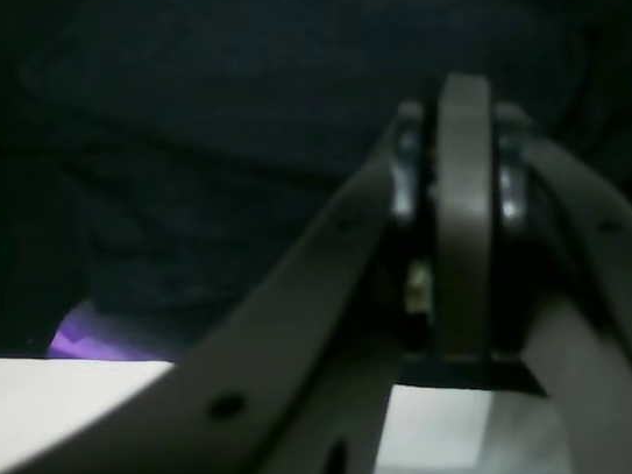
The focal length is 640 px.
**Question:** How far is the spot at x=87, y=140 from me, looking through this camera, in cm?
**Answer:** Close to 23.7 cm.

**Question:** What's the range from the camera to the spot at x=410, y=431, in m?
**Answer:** Estimated at 0.216 m.

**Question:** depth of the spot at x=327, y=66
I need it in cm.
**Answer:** It's 19.1 cm away.

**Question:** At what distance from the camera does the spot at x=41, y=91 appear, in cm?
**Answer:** Approximately 24.2 cm.

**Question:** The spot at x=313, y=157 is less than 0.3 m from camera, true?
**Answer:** Yep.

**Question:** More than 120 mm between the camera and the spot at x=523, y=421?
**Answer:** Yep.

